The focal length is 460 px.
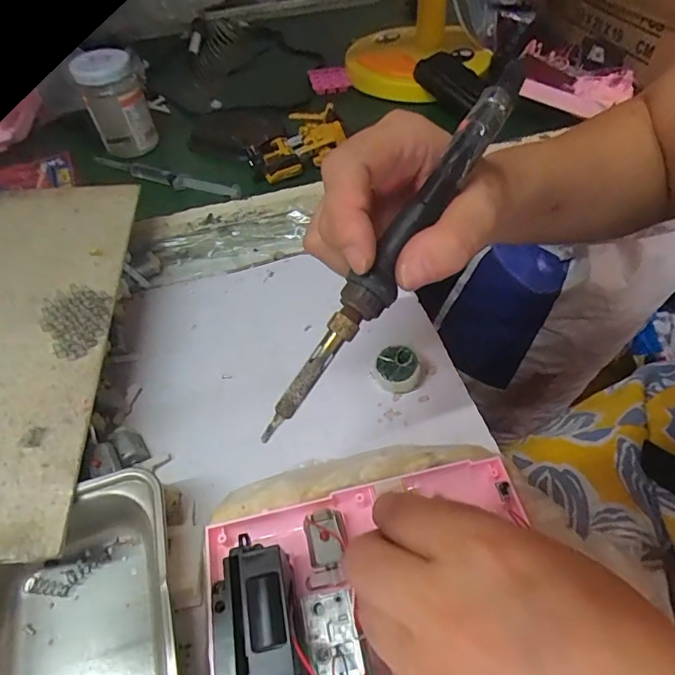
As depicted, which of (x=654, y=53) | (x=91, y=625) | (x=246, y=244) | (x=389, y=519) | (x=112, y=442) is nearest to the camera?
(x=389, y=519)

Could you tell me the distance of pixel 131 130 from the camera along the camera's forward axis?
20.20 inches

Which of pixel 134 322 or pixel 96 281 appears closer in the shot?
pixel 96 281

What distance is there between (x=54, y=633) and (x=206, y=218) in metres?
0.336

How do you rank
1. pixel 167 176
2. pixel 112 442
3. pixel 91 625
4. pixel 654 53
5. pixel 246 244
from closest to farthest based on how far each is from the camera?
pixel 91 625 → pixel 112 442 → pixel 246 244 → pixel 167 176 → pixel 654 53

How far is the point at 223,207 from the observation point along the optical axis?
45.0cm

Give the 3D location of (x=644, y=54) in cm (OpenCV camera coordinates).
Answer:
(37.5, -34.6, 55.9)

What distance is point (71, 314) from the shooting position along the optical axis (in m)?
0.315

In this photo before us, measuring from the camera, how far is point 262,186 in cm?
49.6

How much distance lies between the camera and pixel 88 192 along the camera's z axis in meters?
0.397

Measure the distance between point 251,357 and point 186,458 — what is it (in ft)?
0.299

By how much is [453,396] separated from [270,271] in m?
0.194

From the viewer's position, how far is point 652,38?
0.544 meters

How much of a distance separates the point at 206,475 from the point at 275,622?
0.425 feet

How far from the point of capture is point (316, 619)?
215 mm

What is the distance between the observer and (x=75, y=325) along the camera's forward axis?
1.022 ft

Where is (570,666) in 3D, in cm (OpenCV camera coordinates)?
(7.0, 9.9, 13.7)

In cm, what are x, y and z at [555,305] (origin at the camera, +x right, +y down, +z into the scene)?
(27.0, -3.9, 56.7)

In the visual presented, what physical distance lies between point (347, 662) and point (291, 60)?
69.8 centimetres

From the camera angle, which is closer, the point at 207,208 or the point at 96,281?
the point at 96,281

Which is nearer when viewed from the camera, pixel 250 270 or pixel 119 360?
pixel 119 360

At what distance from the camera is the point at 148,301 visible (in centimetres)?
39.7

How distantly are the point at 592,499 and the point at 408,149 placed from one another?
287mm
